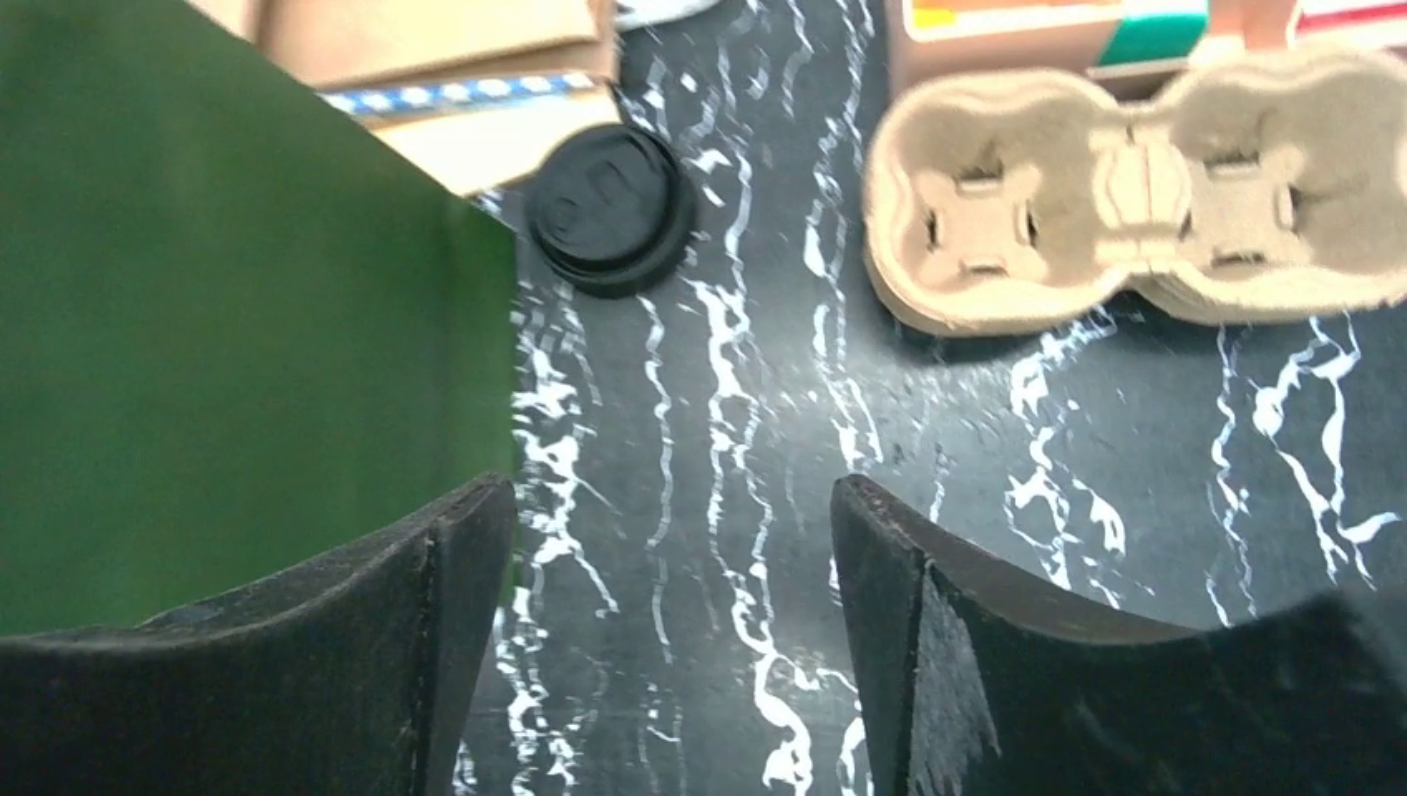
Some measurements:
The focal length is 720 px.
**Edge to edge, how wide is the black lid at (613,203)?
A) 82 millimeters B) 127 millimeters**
A

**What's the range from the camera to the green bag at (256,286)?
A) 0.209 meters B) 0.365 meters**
A

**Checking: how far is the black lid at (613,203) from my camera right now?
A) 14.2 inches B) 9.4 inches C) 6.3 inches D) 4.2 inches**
A

